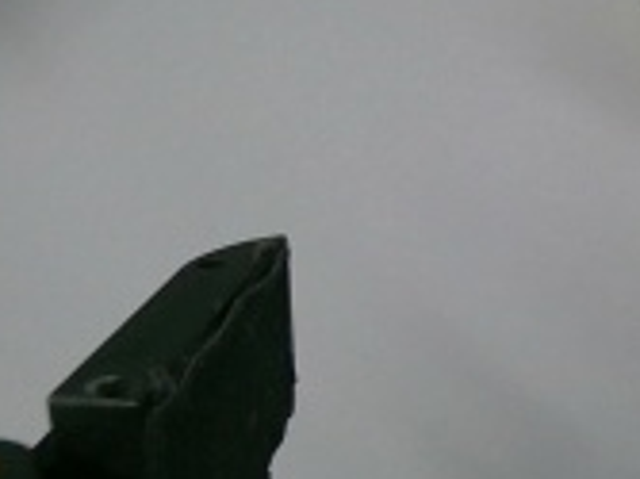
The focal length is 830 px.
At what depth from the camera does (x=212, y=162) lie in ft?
0.847

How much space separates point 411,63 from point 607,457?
0.476 feet

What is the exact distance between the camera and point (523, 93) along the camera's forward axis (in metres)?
0.238

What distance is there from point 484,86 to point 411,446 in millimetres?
116

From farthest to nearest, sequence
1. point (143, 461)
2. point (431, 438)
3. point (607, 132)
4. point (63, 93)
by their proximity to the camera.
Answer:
point (63, 93) > point (607, 132) > point (431, 438) > point (143, 461)

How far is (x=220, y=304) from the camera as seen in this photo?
0.085 metres

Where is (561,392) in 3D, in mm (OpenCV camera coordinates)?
(52, 33, 173)

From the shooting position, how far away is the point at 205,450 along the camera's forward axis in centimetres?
7.7

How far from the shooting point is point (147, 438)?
0.070m

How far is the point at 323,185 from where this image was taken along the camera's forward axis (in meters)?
0.237

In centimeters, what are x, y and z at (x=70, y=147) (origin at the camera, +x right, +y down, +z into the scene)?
(-7.6, -2.9, 28.4)

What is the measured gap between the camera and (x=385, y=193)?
228 mm

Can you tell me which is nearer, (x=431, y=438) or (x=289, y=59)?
(x=431, y=438)

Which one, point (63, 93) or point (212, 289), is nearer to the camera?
point (212, 289)

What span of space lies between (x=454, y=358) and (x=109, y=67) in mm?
181

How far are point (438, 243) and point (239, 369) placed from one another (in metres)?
0.132

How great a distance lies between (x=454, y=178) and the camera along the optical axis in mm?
224

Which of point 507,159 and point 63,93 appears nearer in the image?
point 507,159

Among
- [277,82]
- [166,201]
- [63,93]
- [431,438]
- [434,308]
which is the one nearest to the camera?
[431,438]

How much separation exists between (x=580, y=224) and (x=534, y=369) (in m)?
0.043

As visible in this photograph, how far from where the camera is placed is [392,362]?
192mm

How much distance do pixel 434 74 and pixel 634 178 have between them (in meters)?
0.076

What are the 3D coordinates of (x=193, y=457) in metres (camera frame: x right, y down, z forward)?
(-0.010, 0.019, 0.075)
